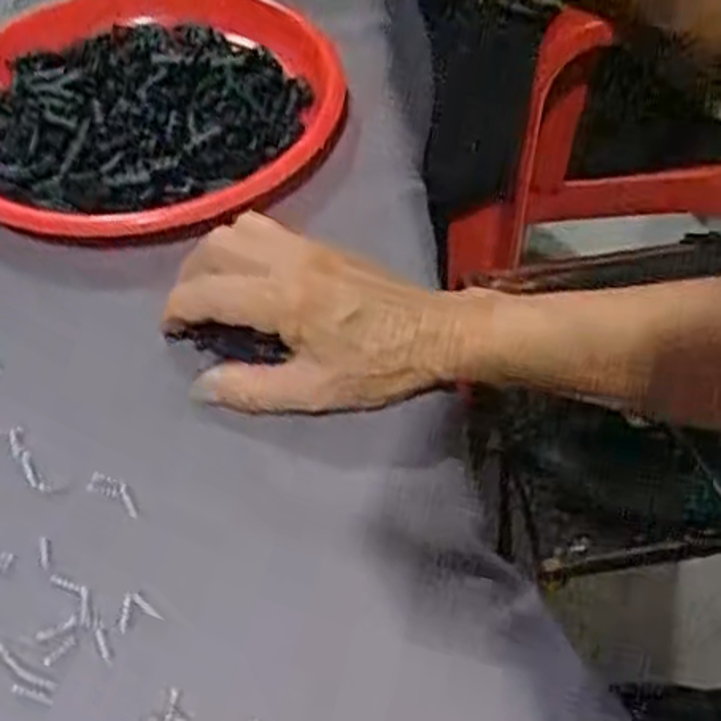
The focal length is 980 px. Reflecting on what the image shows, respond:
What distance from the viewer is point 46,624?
373 millimetres

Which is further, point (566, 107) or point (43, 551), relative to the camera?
point (566, 107)

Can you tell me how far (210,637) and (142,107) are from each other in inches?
11.37

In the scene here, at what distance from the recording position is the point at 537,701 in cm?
34.7

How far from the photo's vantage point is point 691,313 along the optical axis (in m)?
0.400

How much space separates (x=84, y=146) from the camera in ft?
1.664

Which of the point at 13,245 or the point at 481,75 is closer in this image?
the point at 13,245

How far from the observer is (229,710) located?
349mm

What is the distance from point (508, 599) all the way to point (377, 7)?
1.329ft

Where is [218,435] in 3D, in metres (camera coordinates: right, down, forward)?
(-0.062, 0.033, 0.427)

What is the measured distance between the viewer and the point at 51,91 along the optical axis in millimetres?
534

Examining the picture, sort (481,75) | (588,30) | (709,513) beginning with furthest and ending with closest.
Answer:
1. (481,75)
2. (588,30)
3. (709,513)

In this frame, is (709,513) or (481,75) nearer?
(709,513)

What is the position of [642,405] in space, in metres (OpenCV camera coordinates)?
(0.120, 0.019, 0.416)

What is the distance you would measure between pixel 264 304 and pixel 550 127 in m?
0.384

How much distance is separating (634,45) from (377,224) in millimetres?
247

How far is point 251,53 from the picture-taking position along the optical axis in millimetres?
584

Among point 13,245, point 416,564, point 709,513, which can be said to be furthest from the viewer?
point 709,513

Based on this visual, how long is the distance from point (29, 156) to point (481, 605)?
32.7 cm

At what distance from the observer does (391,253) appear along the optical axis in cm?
52.8

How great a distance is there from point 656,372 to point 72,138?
31.7 cm

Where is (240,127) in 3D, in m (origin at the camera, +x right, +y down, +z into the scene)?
(-0.066, -0.128, 0.537)

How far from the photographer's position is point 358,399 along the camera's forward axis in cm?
41.5
